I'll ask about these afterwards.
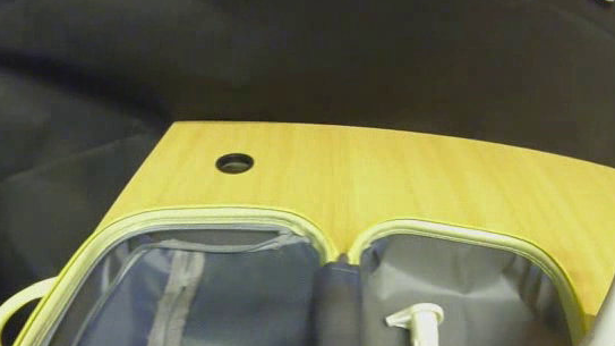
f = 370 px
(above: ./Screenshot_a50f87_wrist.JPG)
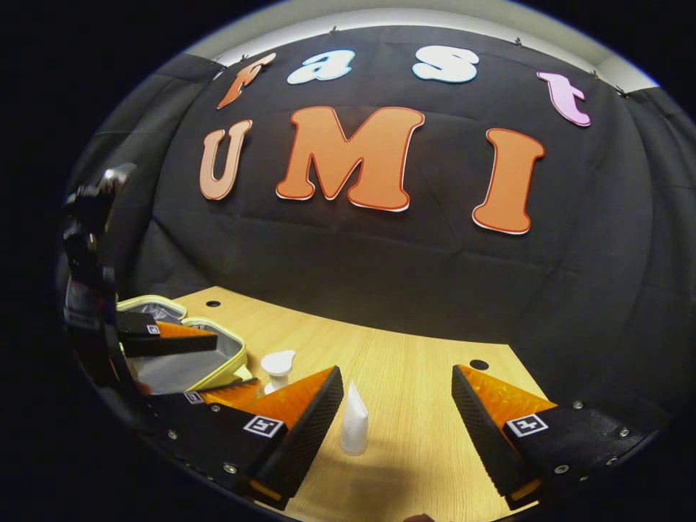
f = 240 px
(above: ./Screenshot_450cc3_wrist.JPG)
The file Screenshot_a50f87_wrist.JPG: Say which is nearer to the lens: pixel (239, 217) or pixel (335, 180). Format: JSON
{"result": "pixel (239, 217)"}
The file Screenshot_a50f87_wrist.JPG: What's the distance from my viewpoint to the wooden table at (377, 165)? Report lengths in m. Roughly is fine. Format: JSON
{"result_m": 0.54}
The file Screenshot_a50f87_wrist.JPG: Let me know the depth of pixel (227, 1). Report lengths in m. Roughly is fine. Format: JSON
{"result_m": 0.45}
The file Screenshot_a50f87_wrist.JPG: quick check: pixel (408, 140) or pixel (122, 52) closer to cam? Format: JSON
{"result": "pixel (122, 52)"}
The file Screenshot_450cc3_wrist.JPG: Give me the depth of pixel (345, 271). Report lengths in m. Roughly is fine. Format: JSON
{"result_m": 0.60}
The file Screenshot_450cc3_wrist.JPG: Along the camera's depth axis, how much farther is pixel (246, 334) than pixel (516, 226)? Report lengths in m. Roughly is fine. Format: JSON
{"result_m": 0.11}
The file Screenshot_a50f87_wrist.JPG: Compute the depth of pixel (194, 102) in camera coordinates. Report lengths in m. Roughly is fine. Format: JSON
{"result_m": 0.59}
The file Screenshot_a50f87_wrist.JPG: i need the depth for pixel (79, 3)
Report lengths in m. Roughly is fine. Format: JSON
{"result_m": 0.43}
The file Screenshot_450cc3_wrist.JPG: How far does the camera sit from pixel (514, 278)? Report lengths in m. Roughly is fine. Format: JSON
{"result_m": 0.47}
